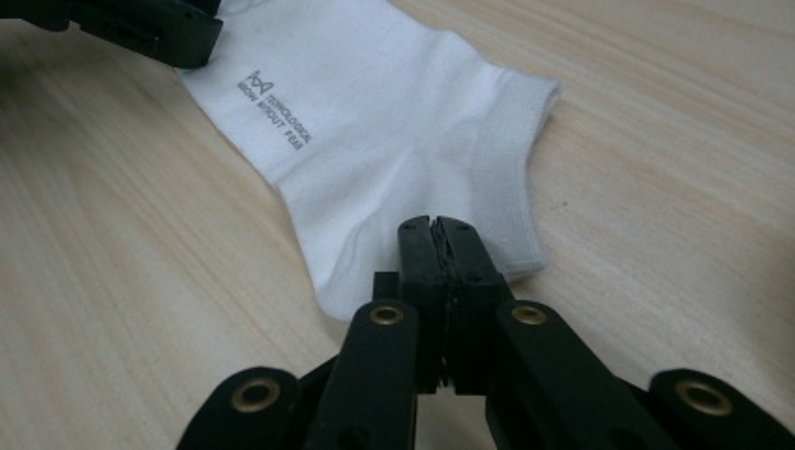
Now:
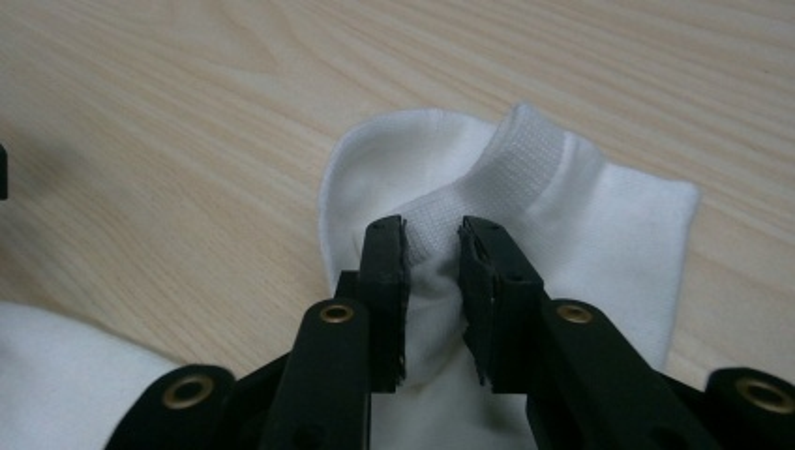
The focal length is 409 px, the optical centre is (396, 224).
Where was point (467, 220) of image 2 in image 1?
on the gripper
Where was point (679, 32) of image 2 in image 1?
out of view
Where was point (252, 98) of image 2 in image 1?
out of view
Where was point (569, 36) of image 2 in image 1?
out of view
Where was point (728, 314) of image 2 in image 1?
[716, 47]
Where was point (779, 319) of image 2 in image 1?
[762, 49]
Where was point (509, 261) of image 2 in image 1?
on the gripper
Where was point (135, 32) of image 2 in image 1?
out of view
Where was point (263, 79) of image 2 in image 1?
out of view
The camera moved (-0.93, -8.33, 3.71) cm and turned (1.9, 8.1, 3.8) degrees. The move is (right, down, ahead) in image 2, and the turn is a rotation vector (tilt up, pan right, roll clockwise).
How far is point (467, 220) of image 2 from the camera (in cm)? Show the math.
Same point in image 1: it moves with the camera, so can't triangulate
Depth ≈ 9.5 cm
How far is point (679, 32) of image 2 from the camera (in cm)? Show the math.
Same point in image 1: out of view, so can't triangulate
Depth ≈ 15.3 cm
